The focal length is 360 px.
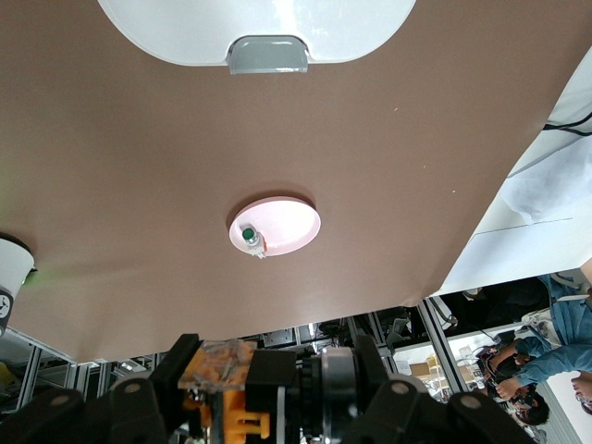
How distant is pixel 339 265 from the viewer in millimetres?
934

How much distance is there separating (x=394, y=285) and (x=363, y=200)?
481 mm

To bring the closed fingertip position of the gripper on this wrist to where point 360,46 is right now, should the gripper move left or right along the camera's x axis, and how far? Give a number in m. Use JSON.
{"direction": "right", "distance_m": 0.062}

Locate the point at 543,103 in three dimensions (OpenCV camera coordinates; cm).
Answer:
(41.3, -20.8, 60.1)

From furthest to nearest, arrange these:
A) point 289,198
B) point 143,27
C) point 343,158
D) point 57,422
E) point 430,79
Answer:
point 289,198
point 343,158
point 430,79
point 143,27
point 57,422

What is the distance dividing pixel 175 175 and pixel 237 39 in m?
0.341

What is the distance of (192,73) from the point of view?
447mm

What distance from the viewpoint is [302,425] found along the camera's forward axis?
0.121 m

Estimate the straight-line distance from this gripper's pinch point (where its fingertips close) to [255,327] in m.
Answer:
1.057

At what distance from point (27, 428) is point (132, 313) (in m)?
0.935

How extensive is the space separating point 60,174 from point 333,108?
41.9 centimetres

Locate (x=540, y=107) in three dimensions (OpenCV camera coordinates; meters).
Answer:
(0.413, -0.202, 0.607)

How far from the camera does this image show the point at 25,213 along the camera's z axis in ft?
1.906

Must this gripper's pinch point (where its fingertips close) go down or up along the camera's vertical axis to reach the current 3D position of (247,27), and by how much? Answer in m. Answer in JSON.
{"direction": "up", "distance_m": 0.212}

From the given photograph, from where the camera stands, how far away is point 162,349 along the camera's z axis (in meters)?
1.181

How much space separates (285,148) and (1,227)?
493 millimetres

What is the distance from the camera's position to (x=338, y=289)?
3.474 feet

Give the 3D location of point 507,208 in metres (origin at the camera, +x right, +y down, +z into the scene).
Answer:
(0.511, -0.043, 0.872)

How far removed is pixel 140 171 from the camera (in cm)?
55.7

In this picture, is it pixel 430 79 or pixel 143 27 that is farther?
pixel 430 79

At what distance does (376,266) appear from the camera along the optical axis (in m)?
0.985

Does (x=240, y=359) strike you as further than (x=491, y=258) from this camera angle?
No

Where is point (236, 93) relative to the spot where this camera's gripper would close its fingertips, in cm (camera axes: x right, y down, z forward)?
(-7.4, -24.0, 31.7)

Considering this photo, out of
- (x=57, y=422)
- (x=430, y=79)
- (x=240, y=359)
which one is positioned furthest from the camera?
(x=430, y=79)

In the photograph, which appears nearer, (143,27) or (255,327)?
(143,27)

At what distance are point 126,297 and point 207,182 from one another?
0.441 m

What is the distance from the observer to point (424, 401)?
4.32 inches
